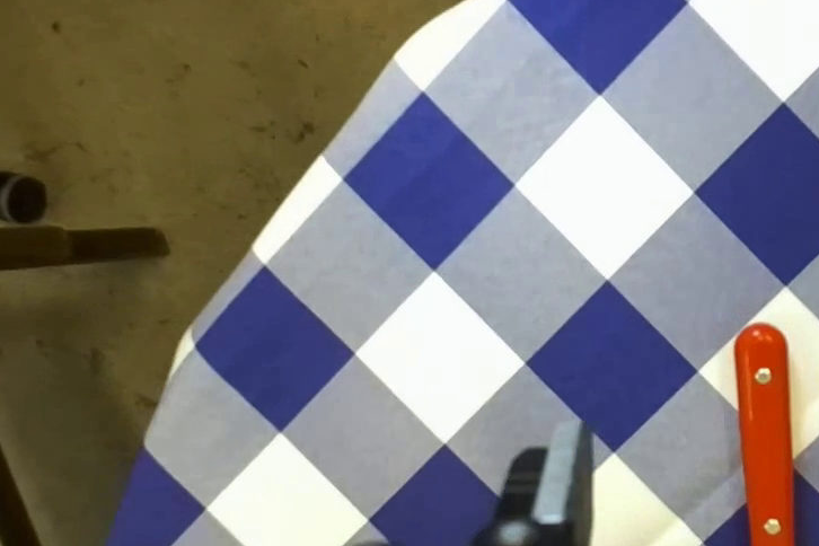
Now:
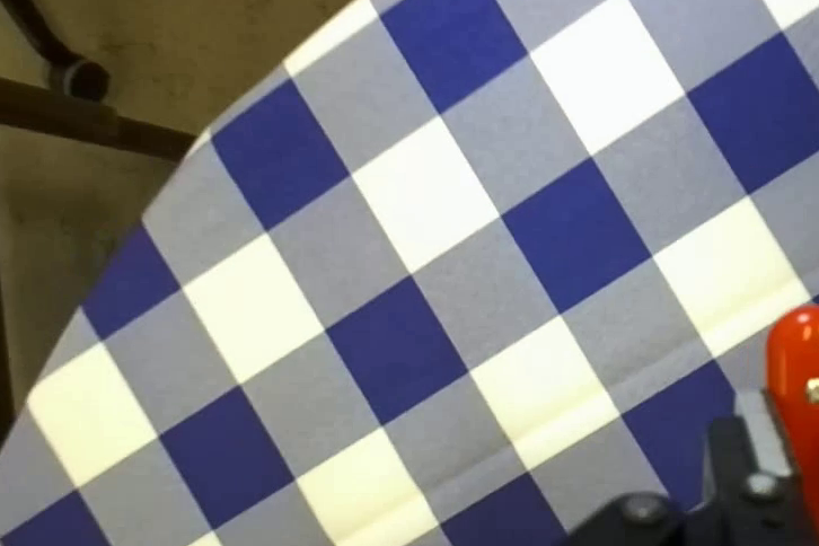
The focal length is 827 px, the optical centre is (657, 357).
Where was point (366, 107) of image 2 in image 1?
[353, 280]
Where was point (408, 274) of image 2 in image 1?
[443, 444]
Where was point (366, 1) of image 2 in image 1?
[324, 165]
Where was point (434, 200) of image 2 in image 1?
[451, 360]
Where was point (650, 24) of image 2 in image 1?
[638, 125]
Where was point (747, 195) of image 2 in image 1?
[785, 286]
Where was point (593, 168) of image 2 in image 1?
[613, 292]
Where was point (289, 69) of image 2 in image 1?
[260, 256]
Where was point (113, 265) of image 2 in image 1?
[129, 500]
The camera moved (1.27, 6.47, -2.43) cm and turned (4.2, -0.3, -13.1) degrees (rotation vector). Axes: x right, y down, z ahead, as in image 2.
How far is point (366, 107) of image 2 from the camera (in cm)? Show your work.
Match in image 1: (353, 280)
Lens distortion: small
Corrected for the turn = (353, 280) rotated by (-4.2, 0.3, 13.1) degrees = (378, 275)
Shift in y = 275 - 107 = 168 px
Pixels from centre = 275 - 357 = -82 px
Depth = (focal length * move down - pixels from centre * move ahead) / shift = (827 * 6.47 - (-82) * (-2.43)) / 168 = (5350.69 - 199.26) / 168 = 5151.43 / 168 = 30.7 cm
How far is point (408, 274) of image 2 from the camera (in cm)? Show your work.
Match in image 1: (443, 444)
Lens distortion: small
Corrected for the turn = (443, 444) rotated by (-4.2, 0.3, 13.1) degrees = (425, 454)
Shift in y = 454 - 274 = 180 px
Pixels from centre = 454 - 357 = 97 px
Depth = (focal length * move down - pixels from centre * move ahead) / shift = (827 * 6.47 - 97 * (-2.43)) / 180 = (5350.69 - (-235.71)) / 180 = 5586.4 / 180 = 31.0 cm
